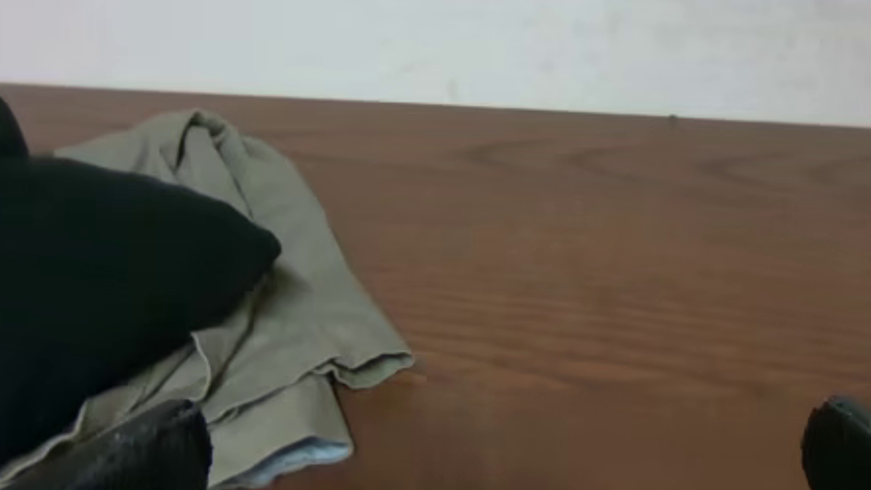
* **the black fabric @ <58, 262> left-right relation to gripper:** Left
* **the black fabric @ <58, 262> observed depth:** 23.9 cm
